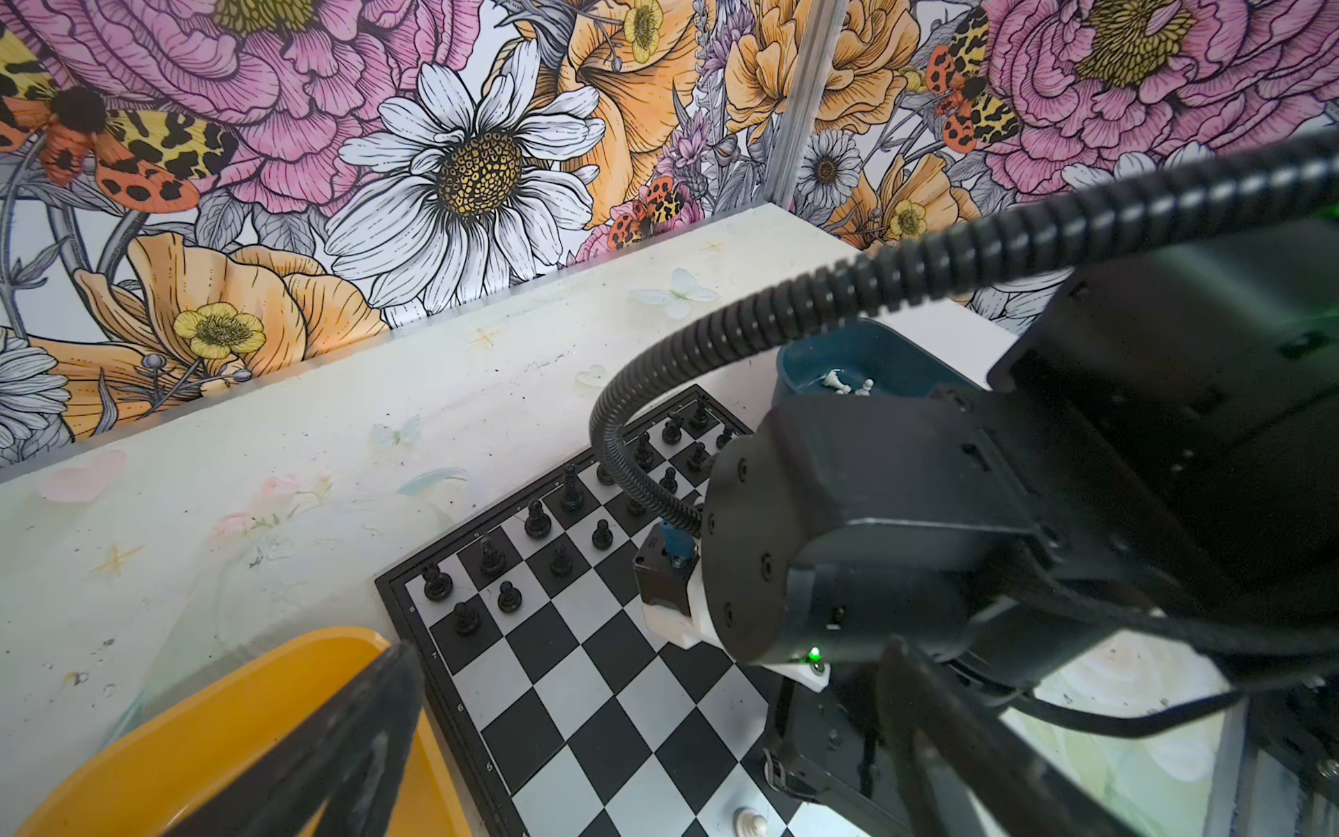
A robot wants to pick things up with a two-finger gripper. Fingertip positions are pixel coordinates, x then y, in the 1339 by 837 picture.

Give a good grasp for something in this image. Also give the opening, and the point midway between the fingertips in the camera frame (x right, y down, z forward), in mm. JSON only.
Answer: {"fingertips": [[416, 607], [460, 566]], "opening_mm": 35, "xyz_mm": [-147, 118, 323]}

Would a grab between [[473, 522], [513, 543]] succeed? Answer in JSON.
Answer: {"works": false, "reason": "misses"}

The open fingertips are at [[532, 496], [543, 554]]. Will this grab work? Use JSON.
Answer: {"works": true}

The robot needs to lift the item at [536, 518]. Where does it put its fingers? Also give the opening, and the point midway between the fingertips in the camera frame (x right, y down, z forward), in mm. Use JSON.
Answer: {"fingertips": [[535, 496], [543, 552]], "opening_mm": 48, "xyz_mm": [-87, 86, 361]}

